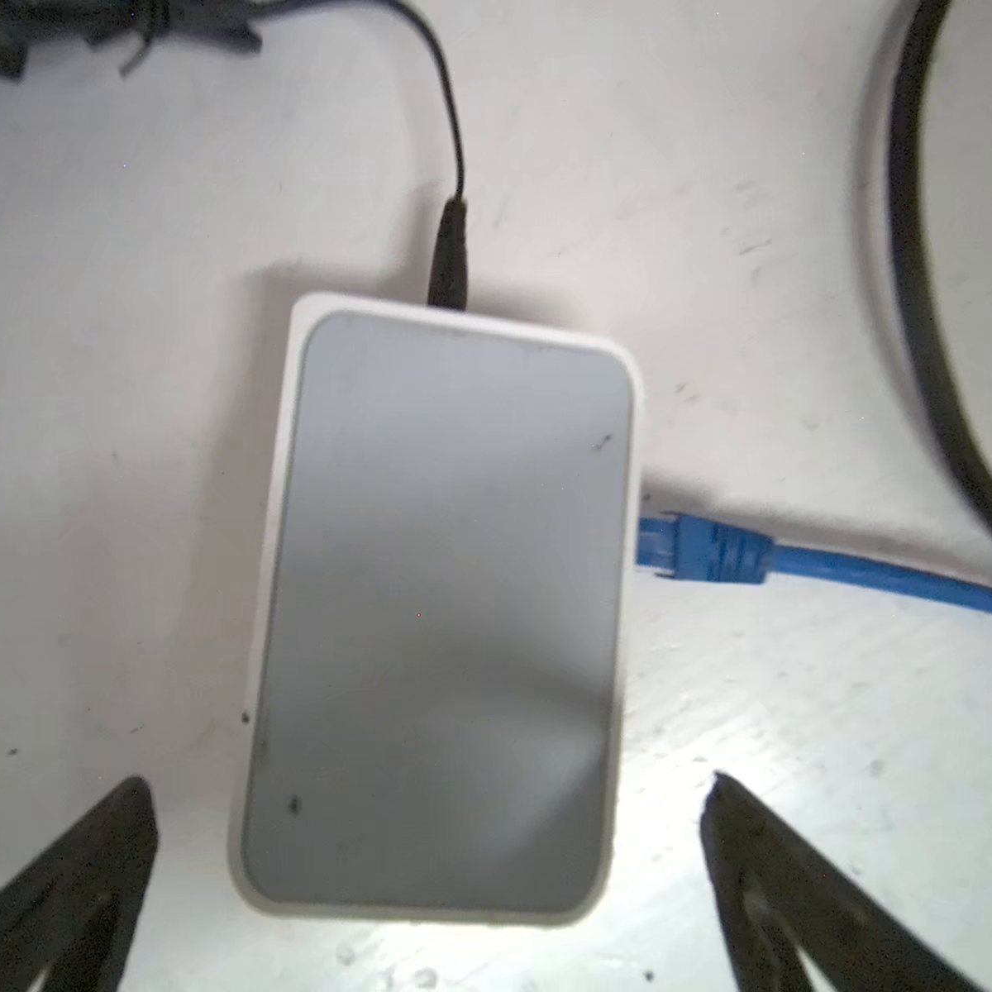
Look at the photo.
To slide the black power lead away from the blue plug, which way should I push it, left or right, from the camera's view?
Answer:
left
With zero at the image's left edge, would a horizontal ruler reading at the black power lead exceed one at the blue plug?
Answer:
no
